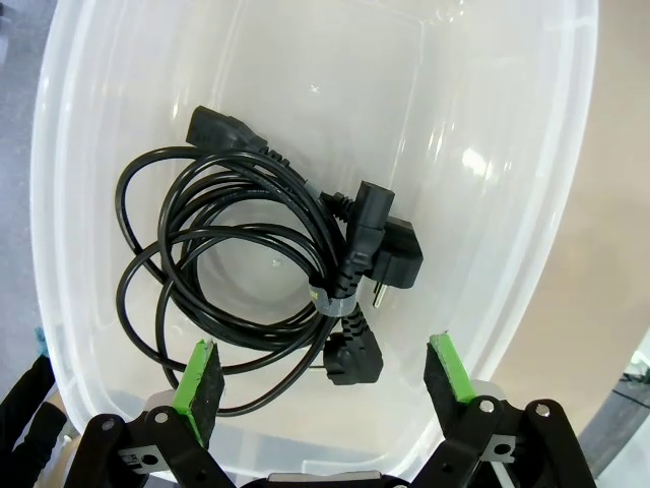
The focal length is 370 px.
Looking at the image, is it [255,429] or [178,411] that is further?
[255,429]

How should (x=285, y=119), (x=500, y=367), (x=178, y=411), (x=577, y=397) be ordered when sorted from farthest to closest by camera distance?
(x=577, y=397)
(x=500, y=367)
(x=285, y=119)
(x=178, y=411)

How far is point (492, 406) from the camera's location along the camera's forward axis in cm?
9.3

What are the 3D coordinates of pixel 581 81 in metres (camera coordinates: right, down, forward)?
(0.104, -0.068, 0.111)

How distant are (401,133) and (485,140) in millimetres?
54

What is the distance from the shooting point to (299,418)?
312 millimetres

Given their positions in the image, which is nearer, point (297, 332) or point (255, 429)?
point (297, 332)

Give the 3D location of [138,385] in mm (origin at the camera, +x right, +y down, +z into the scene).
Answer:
(-121, 87, 208)

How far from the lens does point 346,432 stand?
32.0cm

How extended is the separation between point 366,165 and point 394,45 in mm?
78

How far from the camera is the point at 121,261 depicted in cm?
19.4

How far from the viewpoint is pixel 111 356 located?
0.191 m

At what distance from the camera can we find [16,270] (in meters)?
1.206

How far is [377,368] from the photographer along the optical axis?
22.7 cm

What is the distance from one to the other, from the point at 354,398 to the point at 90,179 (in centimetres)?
26.3

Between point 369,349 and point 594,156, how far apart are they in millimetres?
236

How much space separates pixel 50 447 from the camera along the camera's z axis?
0.859 metres

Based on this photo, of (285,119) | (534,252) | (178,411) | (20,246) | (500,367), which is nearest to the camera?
(178,411)

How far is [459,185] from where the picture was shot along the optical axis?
0.785 ft

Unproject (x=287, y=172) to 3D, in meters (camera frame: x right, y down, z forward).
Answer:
(-0.019, -0.042, 0.194)

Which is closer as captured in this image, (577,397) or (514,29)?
(514,29)

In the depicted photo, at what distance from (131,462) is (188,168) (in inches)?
5.72

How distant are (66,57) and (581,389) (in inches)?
19.94
